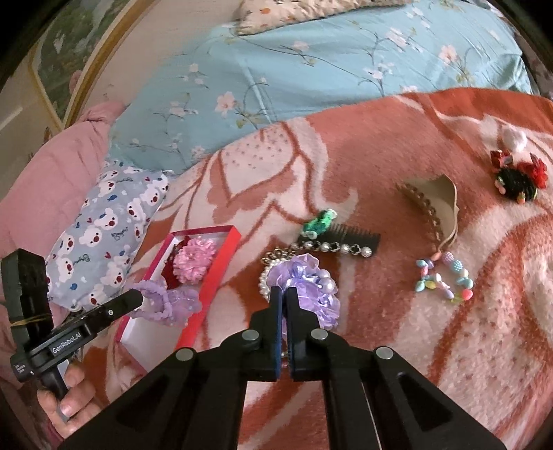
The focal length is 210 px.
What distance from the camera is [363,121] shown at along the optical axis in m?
0.363

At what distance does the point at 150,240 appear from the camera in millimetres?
541

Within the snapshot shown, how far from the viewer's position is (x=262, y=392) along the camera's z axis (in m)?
0.190

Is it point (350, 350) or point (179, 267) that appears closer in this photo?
point (350, 350)

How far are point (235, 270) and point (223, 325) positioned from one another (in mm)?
90

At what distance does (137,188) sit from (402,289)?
0.708 m

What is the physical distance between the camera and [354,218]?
288mm

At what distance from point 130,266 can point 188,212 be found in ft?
0.854

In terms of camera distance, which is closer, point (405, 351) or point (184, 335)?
point (405, 351)

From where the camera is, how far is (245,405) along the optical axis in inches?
7.09

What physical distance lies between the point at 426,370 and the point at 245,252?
0.978 feet

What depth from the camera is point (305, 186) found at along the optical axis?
382 millimetres

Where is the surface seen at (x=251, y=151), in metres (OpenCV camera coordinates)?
(-0.070, -0.202, 0.475)

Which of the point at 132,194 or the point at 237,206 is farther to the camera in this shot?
the point at 132,194

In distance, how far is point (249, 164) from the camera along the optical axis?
1.579ft

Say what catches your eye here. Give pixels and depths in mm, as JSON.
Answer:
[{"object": "floral blue quilt", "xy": [311, 68], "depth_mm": 358}]

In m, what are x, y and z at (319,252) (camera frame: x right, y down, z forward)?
(0.053, 0.021, 0.290)

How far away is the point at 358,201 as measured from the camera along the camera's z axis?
0.300 metres
